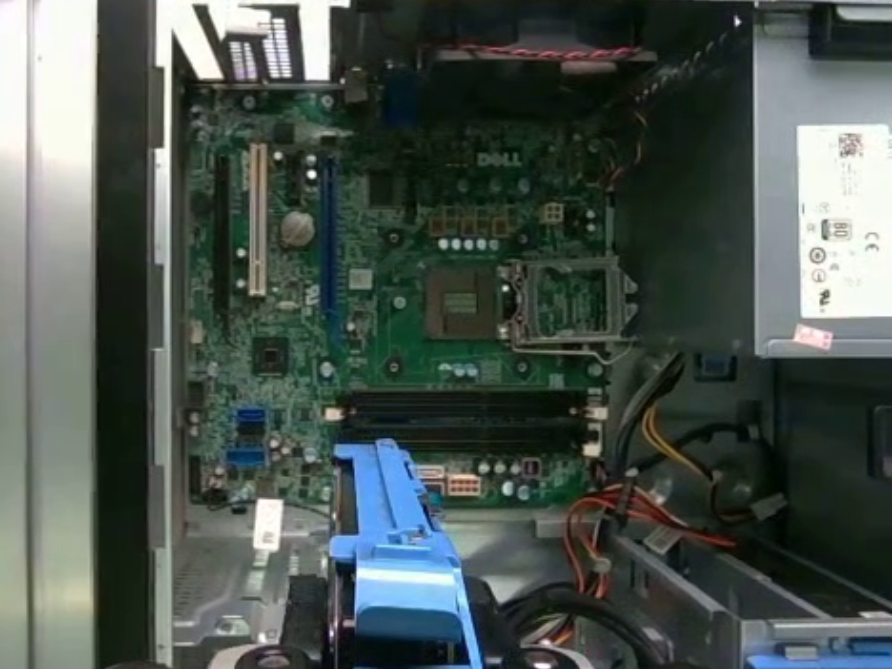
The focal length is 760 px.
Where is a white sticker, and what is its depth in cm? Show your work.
Position in the image: (852, 265)
Opposite edges: (849, 125), (852, 316)
Apparent size = √((852 − 849)² + (316 − 125)²) = 191 px
True size ≈ 7.7 cm
Distance from the camera = focal length × true size / apparent size = 760 × 7.7 / 191 = 30.6 cm
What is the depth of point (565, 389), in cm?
43.6
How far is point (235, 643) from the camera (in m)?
0.292
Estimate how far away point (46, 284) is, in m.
0.449
